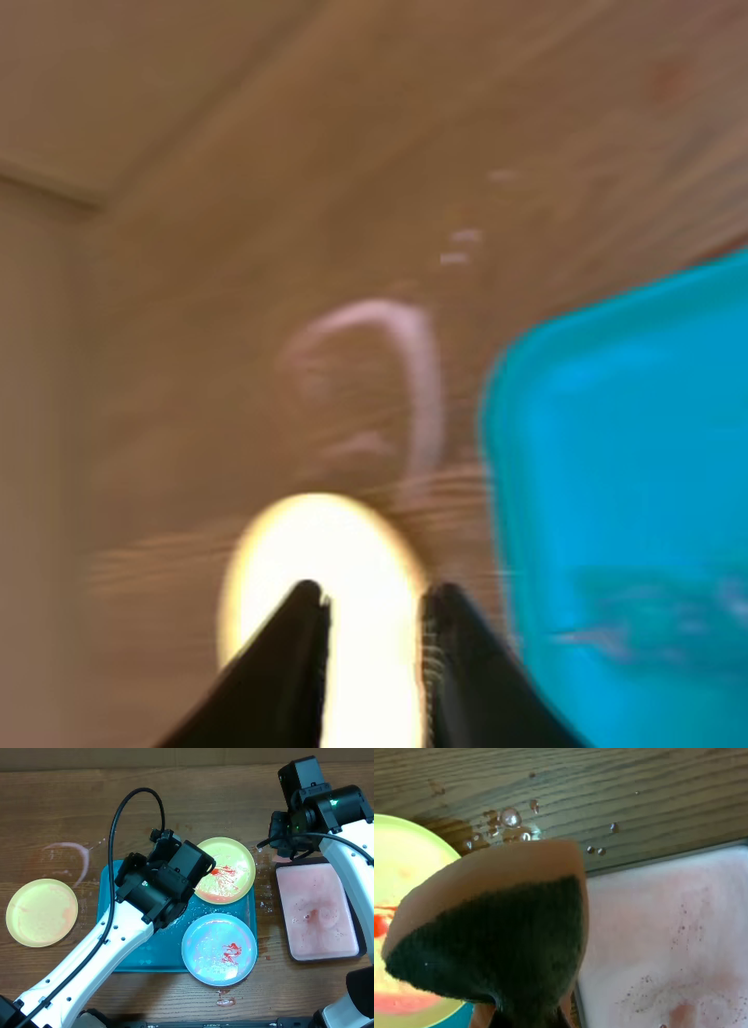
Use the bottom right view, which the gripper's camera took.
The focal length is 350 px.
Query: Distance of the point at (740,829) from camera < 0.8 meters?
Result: yes
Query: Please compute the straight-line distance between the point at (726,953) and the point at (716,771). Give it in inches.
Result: ~6.2 inches
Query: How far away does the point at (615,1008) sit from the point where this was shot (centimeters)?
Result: ~31.3 centimeters
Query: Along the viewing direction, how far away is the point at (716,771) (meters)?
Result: ~0.314 meters
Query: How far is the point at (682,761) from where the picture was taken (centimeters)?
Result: ~31.2 centimeters
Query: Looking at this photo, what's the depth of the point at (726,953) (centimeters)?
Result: ~31.6 centimeters
